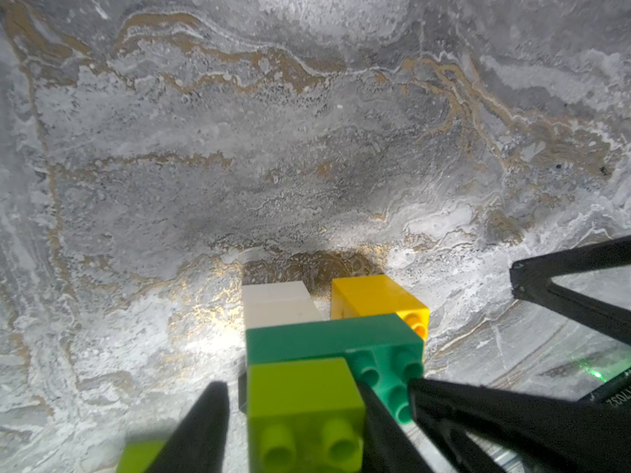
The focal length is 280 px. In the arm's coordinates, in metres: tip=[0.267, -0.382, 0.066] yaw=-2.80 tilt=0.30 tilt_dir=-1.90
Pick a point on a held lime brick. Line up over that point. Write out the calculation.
Held lime brick: pixel (300, 388)
Going straight down, the gripper lands at: (289, 400)
Gap right in the image: about 0.000 m
Gap up in the image: about 0.018 m
Image right, in the arm's axes = (cos(yaw), sin(yaw)) = (cos(-2.80), sin(-2.80)) = (-0.942, -0.335)
Image up, in the arm's axes = (-sin(yaw), cos(yaw)) = (0.335, -0.942)
Move = gap right * image right + gap up * image up = 0.000 * (-0.942, -0.335) + 0.018 * (0.335, -0.942) = (0.006, -0.017) m
Goal = tip + move = (0.267, -0.382) + (0.006, -0.017) = (0.273, -0.399) m
Distance to move = sqrt(0.006^2 + (-0.017)^2) = 0.018 m
Already lined up (within 0.02 m)? 0.018 < 0.02, so yes
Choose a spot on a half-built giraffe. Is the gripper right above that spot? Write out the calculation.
Half-built giraffe: pixel (324, 340)
Going straight down, the gripper lands at: (289, 400)
Gap right in the image: about 0.012 m
Gap up in the image: about 0.019 m
Image right, in the arm's axes = (cos(yaw), sin(yaw)) = (cos(-2.80), sin(-2.80)) = (-0.942, -0.335)
Image up, in the arm's axes = (-sin(yaw), cos(yaw)) = (0.335, -0.942)
Move = gap right * image right + gap up * image up = 0.012 * (-0.942, -0.335) + 0.019 * (0.335, -0.942) = (-0.005, -0.022) m
Goal = tip + move = (0.267, -0.382) + (-0.005, -0.022) = (0.262, -0.404) m
Distance to move = sqrt((-0.005)^2 + (-0.022)^2) = 0.023 m
Lined up (within 0.02 m)? 0.023 >= 0.02, so no
